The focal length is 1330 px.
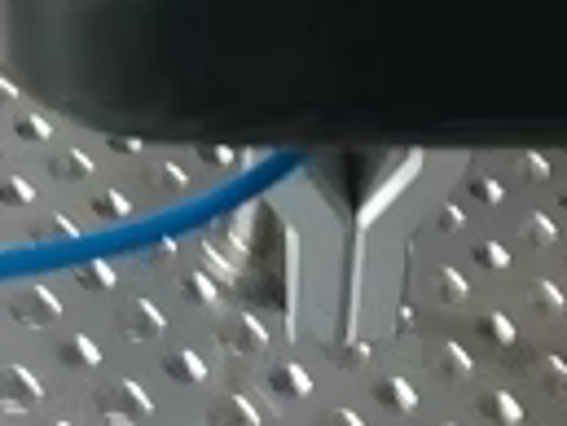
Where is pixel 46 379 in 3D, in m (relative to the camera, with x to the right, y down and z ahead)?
(-0.043, 0.030, 0.240)

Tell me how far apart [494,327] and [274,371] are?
0.047 meters

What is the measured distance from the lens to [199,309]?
0.257 metres

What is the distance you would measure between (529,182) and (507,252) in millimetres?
23

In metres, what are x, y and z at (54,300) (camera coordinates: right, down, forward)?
(-0.044, 0.017, 0.254)

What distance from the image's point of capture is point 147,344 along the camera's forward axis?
0.249 meters

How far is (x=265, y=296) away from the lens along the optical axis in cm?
26.2

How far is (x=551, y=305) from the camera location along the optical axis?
0.274 metres

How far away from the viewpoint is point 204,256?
0.267 m

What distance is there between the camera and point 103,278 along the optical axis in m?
0.262

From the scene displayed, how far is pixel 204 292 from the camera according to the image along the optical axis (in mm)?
263

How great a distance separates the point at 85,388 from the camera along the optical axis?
24.0cm

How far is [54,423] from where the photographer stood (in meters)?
0.234

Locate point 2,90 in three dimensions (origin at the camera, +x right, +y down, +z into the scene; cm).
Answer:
(-6.2, -2.7, 29.5)
